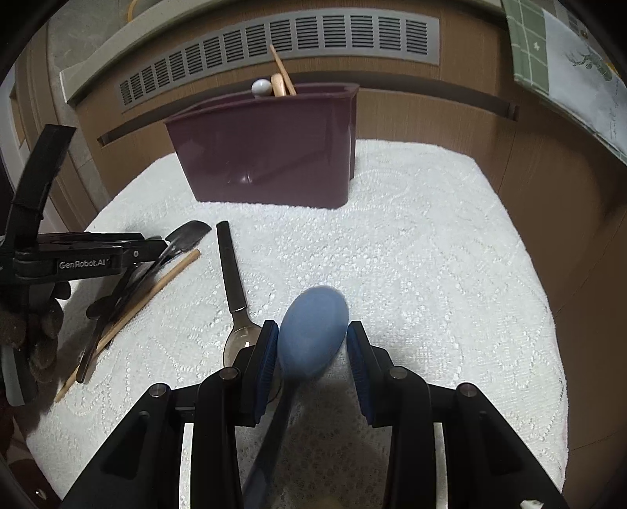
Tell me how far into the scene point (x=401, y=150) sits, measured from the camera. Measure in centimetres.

Approximately 29.8 centimetres.

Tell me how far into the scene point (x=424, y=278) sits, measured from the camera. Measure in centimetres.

Approximately 15.6 centimetres.

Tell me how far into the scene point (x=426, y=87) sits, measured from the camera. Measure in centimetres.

Approximately 24.8 centimetres.

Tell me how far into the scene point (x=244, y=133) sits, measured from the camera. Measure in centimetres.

Approximately 17.4 centimetres.

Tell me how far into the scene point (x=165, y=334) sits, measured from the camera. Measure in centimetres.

Approximately 14.0 centimetres.

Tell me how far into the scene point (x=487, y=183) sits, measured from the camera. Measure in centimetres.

Approximately 23.6 centimetres.

